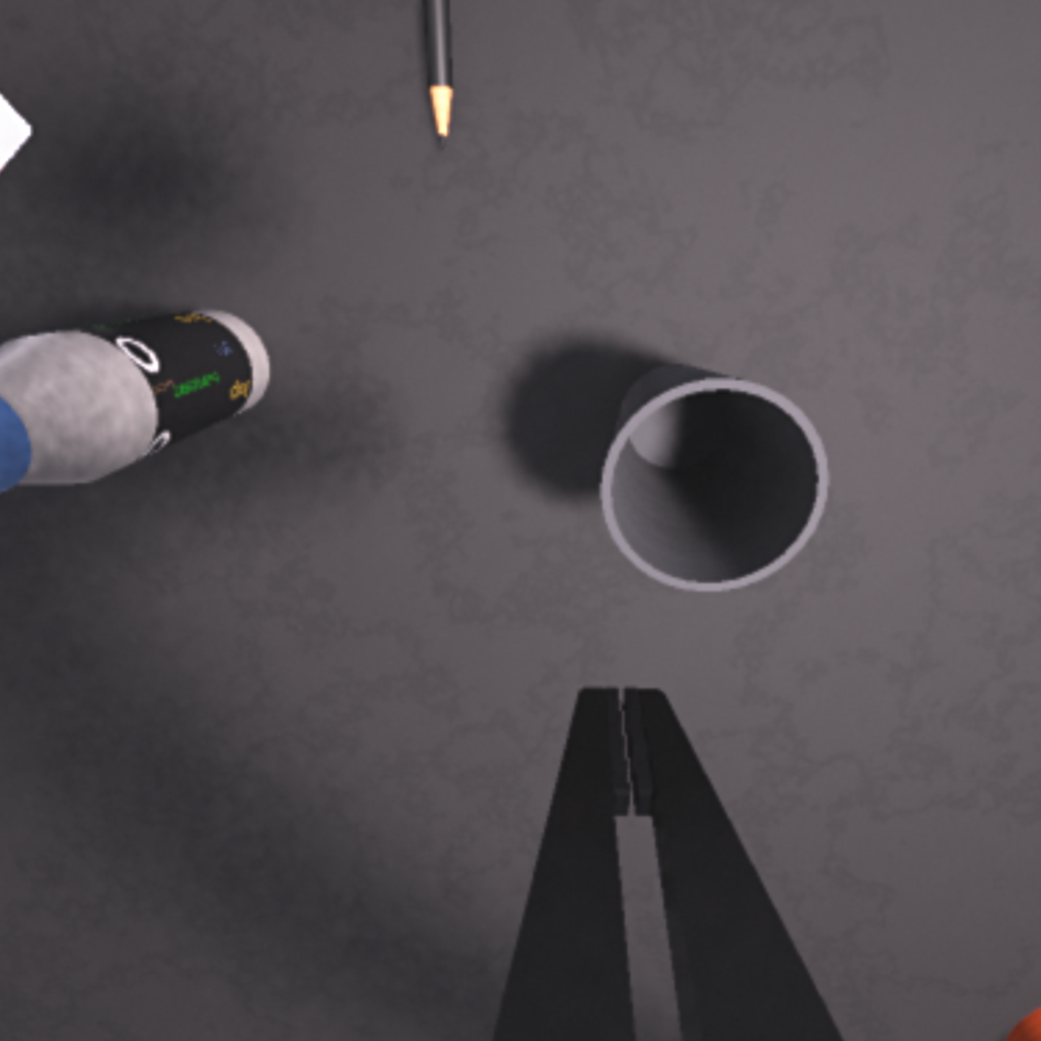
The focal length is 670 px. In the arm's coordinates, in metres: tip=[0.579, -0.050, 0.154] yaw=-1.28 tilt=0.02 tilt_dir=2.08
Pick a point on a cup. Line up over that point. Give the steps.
Cup: pixel (712, 478)
Going straight down, the gripper lands at: (603, 492)
Offset right in the image: about 0.047 m
Offset up in the image: about -0.017 m, ignoring height (the point only appears above the landing spot because of the viewpoint)
Image right, in the arm's axes = (cos(yaw), sin(yaw)) = (cos(-1.28), sin(-1.28)) = (0.287, -0.958)
Image up, in the arm's axes = (-sin(yaw), cos(yaw)) = (0.958, 0.287)
Move = offset right * image right + offset up * image up = 0.047 * (0.287, -0.958) + (-0.017) * (0.958, 0.287) = (-0.003, -0.050) m
New position = tip + move = (0.579, -0.050) + (-0.003, -0.050) = (0.576, -0.100) m
Length of the move = sqrt((-0.003)^2 + (-0.050)^2) = 0.050 m
Lined up before moving (within 0.02 m)? 0.050 >= 0.02, so no
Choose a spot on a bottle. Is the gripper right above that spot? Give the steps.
Bottle: pixel (62, 406)
Going straight down, the gripper lands at: (603, 492)
Offset right in the image: about -0.147 m
Offset up in the image: about 0.027 m
Image right, in the arm's axes = (cos(yaw), sin(yaw)) = (cos(-1.28), sin(-1.28)) = (0.287, -0.958)
Image up, in the arm's axes = (-sin(yaw), cos(yaw)) = (0.958, 0.287)
Move = offset right * image right + offset up * image up = -0.147 * (0.287, -0.958) + 0.027 * (0.958, 0.287) = (-0.016, 0.149) m
New position = tip + move = (0.579, -0.050) + (-0.016, 0.149) = (0.563, 0.099) m
Length of the move = sqrt((-0.016)^2 + 0.149^2) = 0.150 m
Lined up (within 0.02 m)? 0.150 >= 0.02, so no
